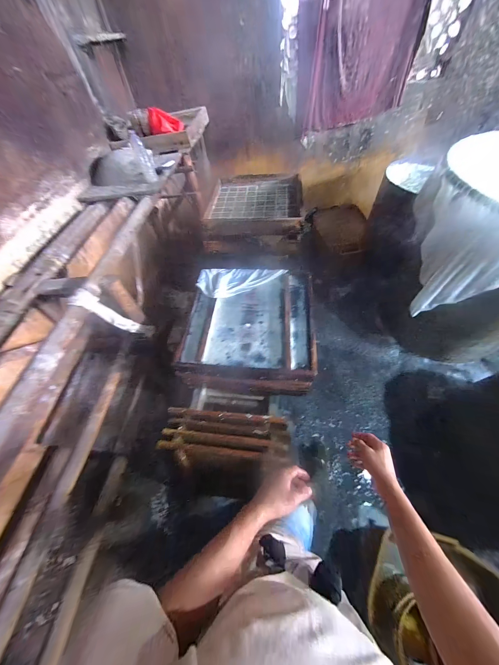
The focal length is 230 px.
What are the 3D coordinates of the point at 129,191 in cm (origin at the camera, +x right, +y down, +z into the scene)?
(-65.6, -76.6, 123.9)

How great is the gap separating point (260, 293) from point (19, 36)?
1454mm

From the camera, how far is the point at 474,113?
1.619 meters

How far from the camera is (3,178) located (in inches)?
36.14

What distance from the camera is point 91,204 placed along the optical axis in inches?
48.60

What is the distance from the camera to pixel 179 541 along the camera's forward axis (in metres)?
1.065

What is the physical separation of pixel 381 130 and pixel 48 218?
2.294 meters

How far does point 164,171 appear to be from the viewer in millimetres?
1339

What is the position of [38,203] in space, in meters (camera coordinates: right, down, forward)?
(-0.978, -0.597, 1.056)

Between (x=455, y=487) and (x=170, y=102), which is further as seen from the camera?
(x=170, y=102)

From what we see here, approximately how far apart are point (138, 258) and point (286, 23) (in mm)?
1678

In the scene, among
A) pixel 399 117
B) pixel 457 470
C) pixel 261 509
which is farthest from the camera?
pixel 399 117

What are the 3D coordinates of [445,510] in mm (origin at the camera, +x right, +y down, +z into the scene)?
(1061, 965, 1231)

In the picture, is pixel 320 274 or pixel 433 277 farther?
pixel 320 274

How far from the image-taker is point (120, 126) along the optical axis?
56.10 inches

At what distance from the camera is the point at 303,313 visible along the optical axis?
3.308 ft

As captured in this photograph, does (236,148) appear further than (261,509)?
Yes

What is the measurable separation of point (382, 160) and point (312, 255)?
0.932 metres

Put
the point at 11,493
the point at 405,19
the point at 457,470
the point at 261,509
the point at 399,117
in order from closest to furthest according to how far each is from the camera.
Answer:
the point at 261,509 → the point at 11,493 → the point at 457,470 → the point at 405,19 → the point at 399,117

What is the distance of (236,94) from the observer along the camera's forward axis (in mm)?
1643

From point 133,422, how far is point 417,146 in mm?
2768

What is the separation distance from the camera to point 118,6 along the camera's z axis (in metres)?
1.297

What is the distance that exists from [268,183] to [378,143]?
3.489 feet
